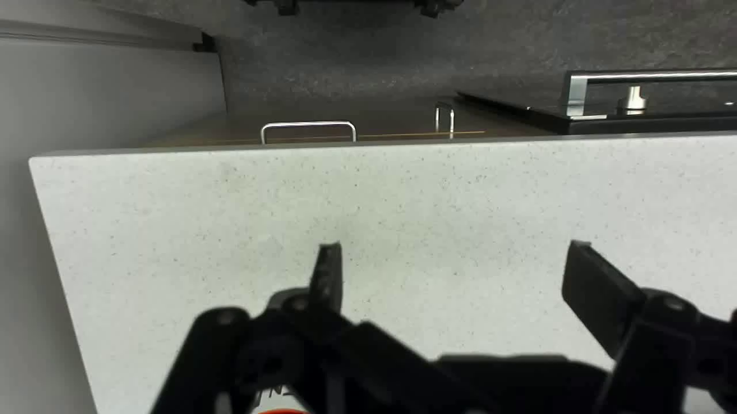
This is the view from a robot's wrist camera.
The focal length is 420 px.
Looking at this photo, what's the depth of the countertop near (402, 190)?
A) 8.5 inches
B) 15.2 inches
B
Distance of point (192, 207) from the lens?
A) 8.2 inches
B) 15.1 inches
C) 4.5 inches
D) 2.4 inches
B
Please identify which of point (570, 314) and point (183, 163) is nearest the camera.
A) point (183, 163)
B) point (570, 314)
A
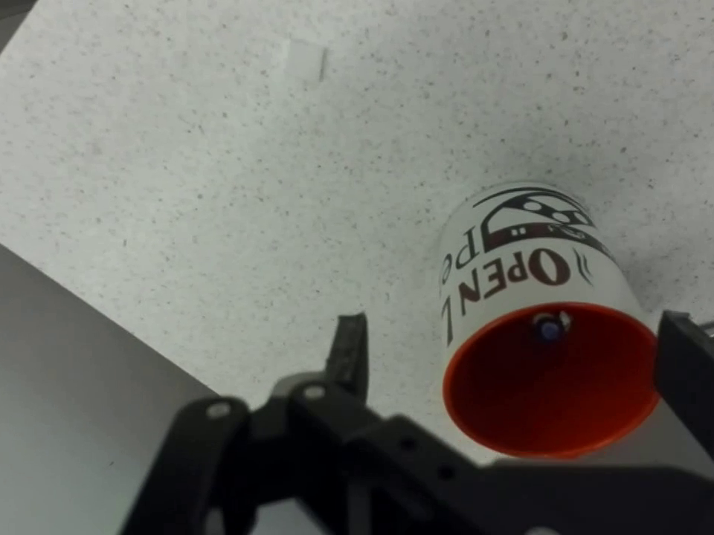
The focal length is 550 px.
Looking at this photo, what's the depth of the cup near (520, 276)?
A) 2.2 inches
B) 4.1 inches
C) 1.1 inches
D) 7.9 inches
D
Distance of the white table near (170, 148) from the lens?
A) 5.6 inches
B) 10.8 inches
B
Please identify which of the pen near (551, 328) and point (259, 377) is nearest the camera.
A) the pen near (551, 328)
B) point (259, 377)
A
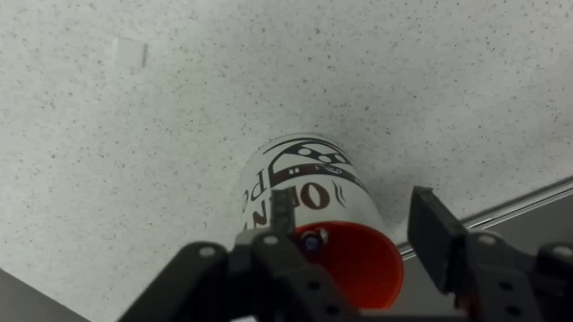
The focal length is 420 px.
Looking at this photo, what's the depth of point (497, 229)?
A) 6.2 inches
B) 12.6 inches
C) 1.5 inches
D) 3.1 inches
B
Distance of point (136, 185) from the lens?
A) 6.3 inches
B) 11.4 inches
B
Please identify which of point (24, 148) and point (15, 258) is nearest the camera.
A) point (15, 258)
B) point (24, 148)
B
